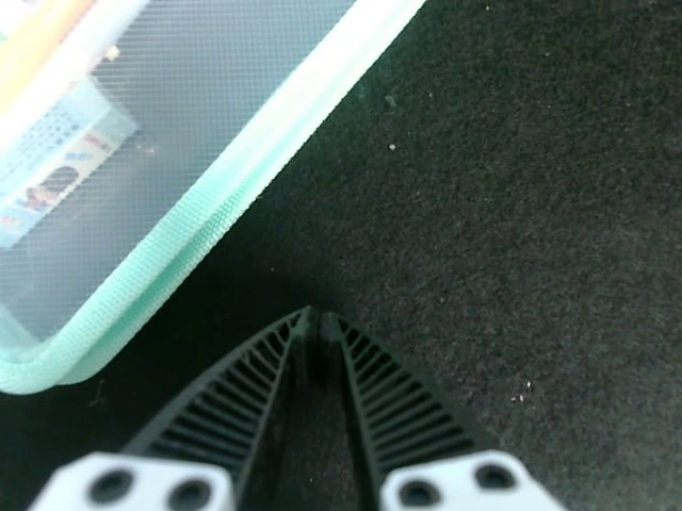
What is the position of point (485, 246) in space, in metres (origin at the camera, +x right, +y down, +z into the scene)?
(0.046, -0.001, 0.152)

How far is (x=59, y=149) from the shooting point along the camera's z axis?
16.8cm

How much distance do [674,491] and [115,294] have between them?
163 mm

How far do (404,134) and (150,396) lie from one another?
4.69 inches

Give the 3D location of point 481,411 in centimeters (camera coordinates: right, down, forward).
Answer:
(4.3, 4.8, 14.4)

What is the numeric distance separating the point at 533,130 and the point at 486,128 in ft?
0.048

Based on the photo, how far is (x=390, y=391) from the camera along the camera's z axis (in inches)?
3.97

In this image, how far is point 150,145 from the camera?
0.548 ft

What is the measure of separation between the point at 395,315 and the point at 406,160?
0.168ft

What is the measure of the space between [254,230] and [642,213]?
0.122m

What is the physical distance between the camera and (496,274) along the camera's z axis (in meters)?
0.151

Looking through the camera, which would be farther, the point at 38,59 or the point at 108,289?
the point at 38,59

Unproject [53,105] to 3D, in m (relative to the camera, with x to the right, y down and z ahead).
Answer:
(-0.100, -0.050, 0.171)

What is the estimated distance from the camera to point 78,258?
164mm

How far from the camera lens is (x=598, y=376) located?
0.142 m

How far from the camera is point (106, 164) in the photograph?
16.6 cm

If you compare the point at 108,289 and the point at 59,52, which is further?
the point at 59,52

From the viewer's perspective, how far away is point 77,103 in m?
0.171

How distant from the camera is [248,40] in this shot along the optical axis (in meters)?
0.171

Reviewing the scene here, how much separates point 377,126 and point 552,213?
63 millimetres
